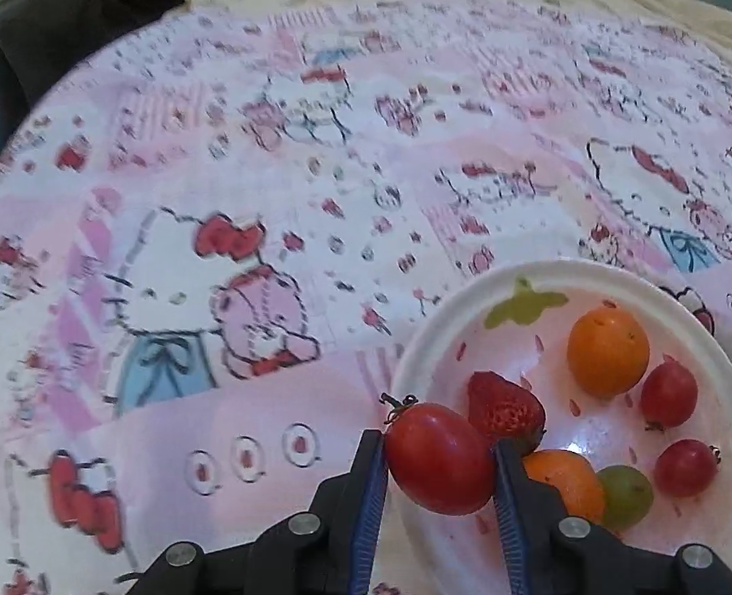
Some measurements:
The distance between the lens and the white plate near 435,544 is 12.8 centimetres.
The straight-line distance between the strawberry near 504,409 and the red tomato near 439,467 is 6.8 centimetres.
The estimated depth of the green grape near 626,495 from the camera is 13.0 centimetres.
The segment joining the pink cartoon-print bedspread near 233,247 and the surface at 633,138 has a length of 33.3 centimetres.
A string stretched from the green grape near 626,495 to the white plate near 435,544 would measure 8.2 centimetres.
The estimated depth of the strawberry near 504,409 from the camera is 15.6 centimetres.
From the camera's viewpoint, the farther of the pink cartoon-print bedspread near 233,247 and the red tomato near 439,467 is the pink cartoon-print bedspread.
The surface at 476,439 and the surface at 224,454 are 10.4 centimetres apart.
